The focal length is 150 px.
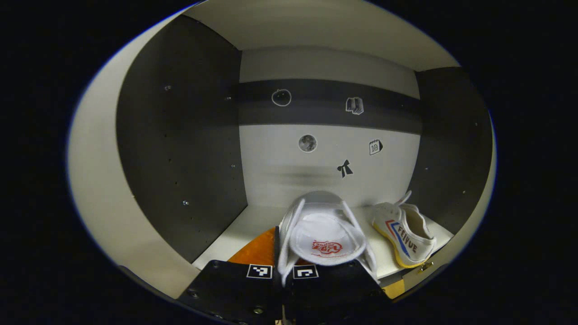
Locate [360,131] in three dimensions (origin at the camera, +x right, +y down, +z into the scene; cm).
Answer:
(15.5, -7.8, 27.3)

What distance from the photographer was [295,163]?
0.316 meters

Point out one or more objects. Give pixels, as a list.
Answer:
- white sneaker (323, 232)

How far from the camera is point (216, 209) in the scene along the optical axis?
221mm

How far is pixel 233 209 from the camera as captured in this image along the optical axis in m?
0.288

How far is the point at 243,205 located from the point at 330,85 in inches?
14.67

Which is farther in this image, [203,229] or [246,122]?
[246,122]

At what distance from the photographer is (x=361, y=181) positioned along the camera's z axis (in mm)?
323

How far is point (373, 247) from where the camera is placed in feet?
0.598

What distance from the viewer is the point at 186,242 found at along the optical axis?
12.8cm

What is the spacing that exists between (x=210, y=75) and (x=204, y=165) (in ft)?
0.522

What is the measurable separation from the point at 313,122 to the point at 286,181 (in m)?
0.165

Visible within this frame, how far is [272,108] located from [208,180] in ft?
0.633

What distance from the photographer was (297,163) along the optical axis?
12.43 inches

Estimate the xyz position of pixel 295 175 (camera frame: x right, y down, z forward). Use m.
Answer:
(0.018, 0.031, 0.330)

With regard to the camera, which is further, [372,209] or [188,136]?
[372,209]

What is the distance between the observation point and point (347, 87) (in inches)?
9.30

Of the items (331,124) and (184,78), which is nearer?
(184,78)
